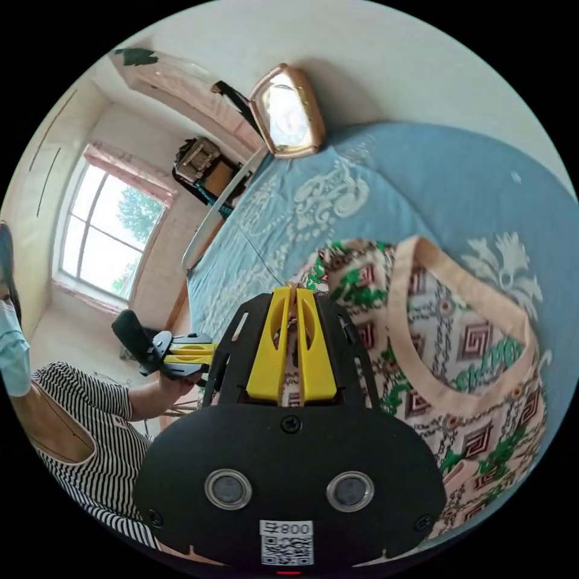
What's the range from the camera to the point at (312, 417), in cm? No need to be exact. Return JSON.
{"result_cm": 5}
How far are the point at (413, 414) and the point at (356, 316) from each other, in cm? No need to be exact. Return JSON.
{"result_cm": 14}
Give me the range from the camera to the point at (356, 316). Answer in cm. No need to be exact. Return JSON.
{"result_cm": 22}
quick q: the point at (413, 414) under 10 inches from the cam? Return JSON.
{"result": true}
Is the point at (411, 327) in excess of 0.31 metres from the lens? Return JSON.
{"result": false}
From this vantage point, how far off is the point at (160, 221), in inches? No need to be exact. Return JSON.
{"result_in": 85}
